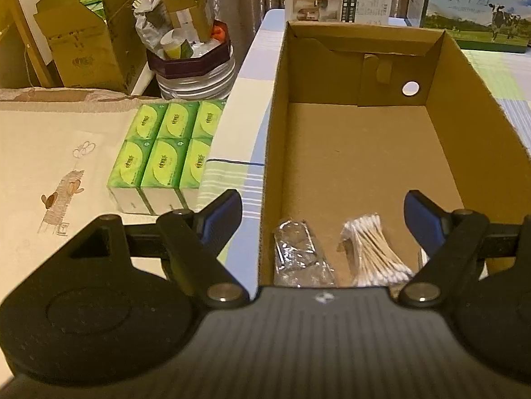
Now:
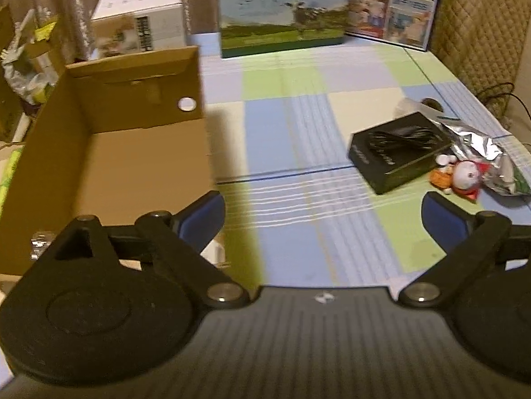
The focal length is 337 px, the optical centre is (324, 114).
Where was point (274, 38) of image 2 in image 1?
[472, 36]
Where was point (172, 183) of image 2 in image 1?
[406, 171]
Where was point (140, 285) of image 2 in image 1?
on the gripper
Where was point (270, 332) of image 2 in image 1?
on the gripper
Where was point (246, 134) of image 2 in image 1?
hidden
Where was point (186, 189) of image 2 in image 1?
[422, 179]
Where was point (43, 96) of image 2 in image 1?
[178, 53]
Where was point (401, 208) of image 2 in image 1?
out of view
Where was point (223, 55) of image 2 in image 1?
hidden
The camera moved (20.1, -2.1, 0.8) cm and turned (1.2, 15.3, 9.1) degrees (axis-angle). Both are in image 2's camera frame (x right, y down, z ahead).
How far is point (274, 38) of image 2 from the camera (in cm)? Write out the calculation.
Match in image 1: (472, 36)
Lens distortion: too large to triangulate
Depth by eye: about 68.5 cm
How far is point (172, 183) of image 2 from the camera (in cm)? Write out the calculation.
Match in image 1: (406, 171)
Lens distortion: too large to triangulate
Depth by eye: about 40.4 cm
